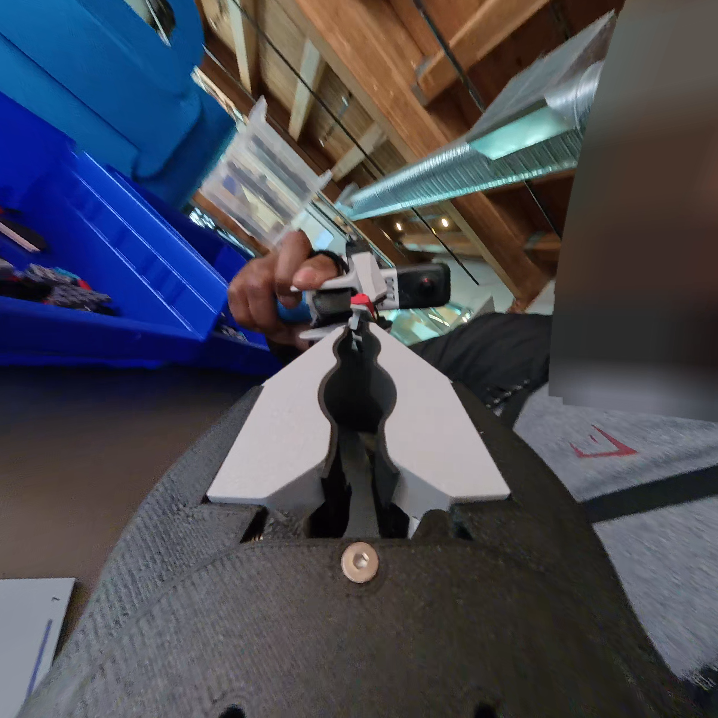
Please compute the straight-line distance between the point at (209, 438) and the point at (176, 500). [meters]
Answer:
0.017 meters
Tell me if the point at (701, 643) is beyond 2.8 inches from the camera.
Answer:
Yep
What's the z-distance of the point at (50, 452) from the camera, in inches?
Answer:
6.3 inches
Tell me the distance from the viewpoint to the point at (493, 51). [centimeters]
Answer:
258.4 centimeters
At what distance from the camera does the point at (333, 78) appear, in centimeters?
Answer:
414.6 centimeters
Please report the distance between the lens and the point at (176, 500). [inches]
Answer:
2.5 inches
